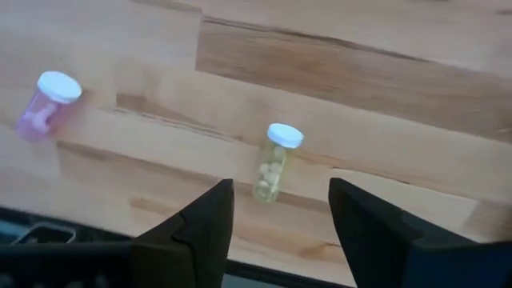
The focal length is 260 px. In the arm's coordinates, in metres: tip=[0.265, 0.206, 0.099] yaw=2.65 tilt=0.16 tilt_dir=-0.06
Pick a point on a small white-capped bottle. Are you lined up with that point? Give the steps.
Small white-capped bottle: pixel (285, 136)
Where the gripper would land: (293, 113)
Error right in the image ≈ -0.005 m
Error up in the image ≈ -0.012 m
Image right, in the arm's axes = (cos(yaw), sin(yaw)) = (cos(2.65), sin(2.65)) = (-0.882, 0.472)
Image up, in the arm's axes = (-sin(yaw), cos(yaw)) = (-0.472, -0.882)
Move = error right · image right + error up · image up = -0.005 · (-0.882, 0.472) + (-0.012) · (-0.472, -0.882) = (0.010, 0.008) m
Target = tip + move = (0.265, 0.206) + (0.010, 0.008) = (0.275, 0.214) m
Distance to move = √(0.010² + 0.008²) = 0.013 m
Lined up (within 0.02 m)? 0.013 < 0.02, so yes
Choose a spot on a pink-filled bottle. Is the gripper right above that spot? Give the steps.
Pink-filled bottle: pixel (59, 89)
Where the gripper would land: (293, 113)
Error right in the image ≈ -0.177 m
Error up in the image ≈ 0.020 m
Image right, in the arm's axes = (cos(yaw), sin(yaw)) = (cos(2.65), sin(2.65)) = (-0.882, 0.472)
Image up, in the arm's axes = (-sin(yaw), cos(yaw)) = (-0.472, -0.882)
Move = error right · image right + error up · image up = -0.177 · (-0.882, 0.472) + 0.020 · (-0.472, -0.882) = (0.147, -0.101) m
Target = tip + move = (0.265, 0.206) + (0.147, -0.101) = (0.412, 0.105) m
Distance to move = √(0.147² + (-0.101)²) = 0.178 m
Lined up (within 0.02 m)? 0.178 ≥ 0.02, so no
